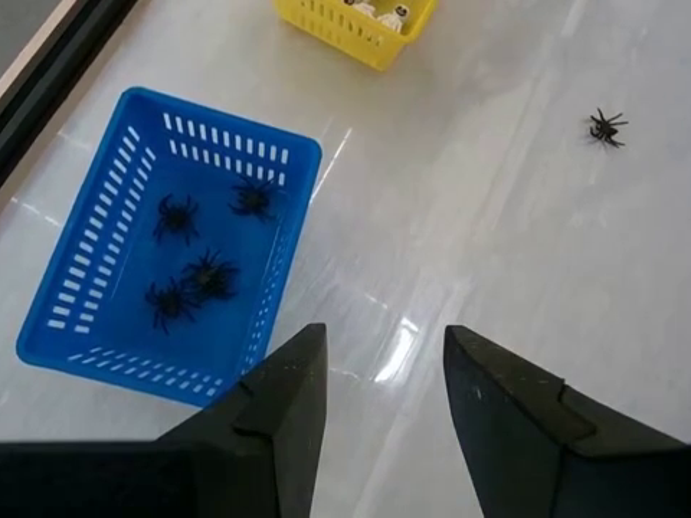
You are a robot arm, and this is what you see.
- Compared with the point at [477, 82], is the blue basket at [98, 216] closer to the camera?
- Yes.
